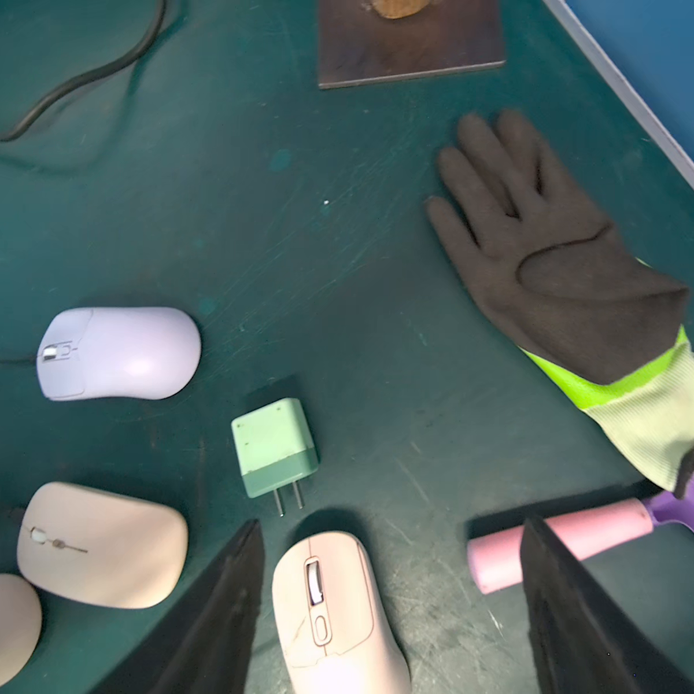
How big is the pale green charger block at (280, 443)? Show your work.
Physical size ≈ 4.6 cm
Edge pixels: (238, 458), (310, 434)
Apparent size = √((310 − 238)² + (458 − 434)²) = 76 px
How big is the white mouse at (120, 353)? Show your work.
Physical size ≈ 10.7 cm
Edge pixels: (37, 354), (200, 353)
Apparent size = √((200 − 37)² + (354 − 353)²) = 163 px
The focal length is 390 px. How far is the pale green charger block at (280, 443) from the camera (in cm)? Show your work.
Depth = focal length × physical size ÷ apparent size = 390 × 4.6 ÷ 76 = 23.6 cm
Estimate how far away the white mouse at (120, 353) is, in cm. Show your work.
Depth = focal length × physical size ÷ apparent size = 390 × 10.7 ÷ 163 = 25.6 cm
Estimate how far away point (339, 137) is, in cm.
30.6
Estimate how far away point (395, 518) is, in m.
0.25
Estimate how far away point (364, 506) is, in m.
0.25
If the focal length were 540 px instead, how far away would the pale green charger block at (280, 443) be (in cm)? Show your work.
Depth = focal length × physical size ÷ apparent size = 540 × 4.6 ÷ 76 = 32.7 cm
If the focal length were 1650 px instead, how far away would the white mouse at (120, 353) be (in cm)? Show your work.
Depth = focal length × physical size ÷ apparent size = 1650 × 10.7 ÷ 163 = 108.3 cm
